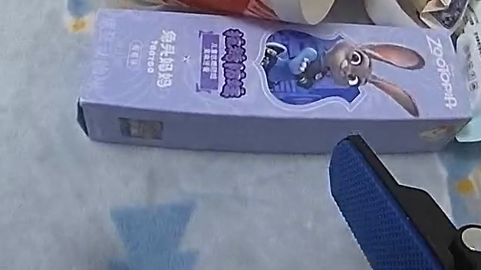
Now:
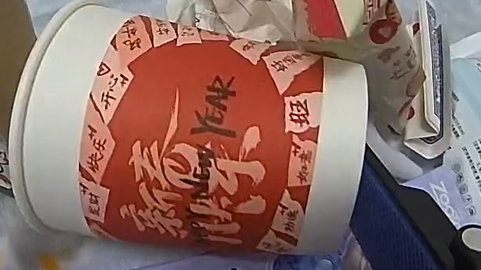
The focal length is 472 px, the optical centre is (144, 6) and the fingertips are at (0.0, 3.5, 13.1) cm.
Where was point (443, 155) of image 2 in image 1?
[457, 38]
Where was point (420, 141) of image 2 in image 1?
[431, 15]
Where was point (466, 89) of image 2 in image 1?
out of view
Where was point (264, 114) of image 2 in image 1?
out of view
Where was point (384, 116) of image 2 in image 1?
out of view
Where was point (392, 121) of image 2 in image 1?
out of view
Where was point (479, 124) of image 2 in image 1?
out of view
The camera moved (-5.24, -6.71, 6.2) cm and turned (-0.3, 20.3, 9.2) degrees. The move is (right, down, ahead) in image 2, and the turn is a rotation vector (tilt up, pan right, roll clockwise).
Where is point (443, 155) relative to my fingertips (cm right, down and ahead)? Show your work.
In image 1: (457, 38)
Lens distortion: large, but it has little effect on this depth
Without the rotation = (457, 38) rotated by (0.3, -20.3, -9.2) degrees = (256, 0)
Parallax in x = 256 - 443 = -187 px
Pixels from centre = 256 - 144 = 112 px
Depth = (focal length * move right - pixels from centre * move ahead) / parallax = (472 * (-5.24) - 112 * 6.2) / (-187) = (-2473.28 - 694.4) / (-187) = -3167.68 / (-187) = 16.9 cm
Right of the camera: about 13.1 cm
Down from the camera: about 6.5 cm
From the fingertips = (right, down, depth) - fingertips = (13.1, 6.5, 16.9) - (0.0, 3.5, 13.1) = (13.1, 3.0, 3.8) cm
Is that point where the fingertips would close? no
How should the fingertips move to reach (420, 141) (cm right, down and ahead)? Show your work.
In image 1: (431, 15)
Lens distortion: large, but it has little effect on this depth
Without the rotation = (431, 15) rotated by (0.3, -20.3, -9.2) degrees = (234, -16)
Parallax in x = 234 - 420 = -186 px
Pixels from centre = 234 - 144 = 90 px
Depth = (focal length * move right - pixels from centre * move ahead) / parallax = (472 * (-5.24) - 90 * 6.2) / (-186) = (-2473.28 - 558) / (-186) = -3031.28 / (-186) = 16.3 cm
Right of the camera: about 11.2 cm
Down from the camera: about 5.5 cm
From the fingertips = (right, down, depth) - fingertips = (11.2, 5.5, 16.3) - (0.0, 3.5, 13.1) = (11.2, 2.0, 3.2) cm
Is that point where the fingertips would close? no
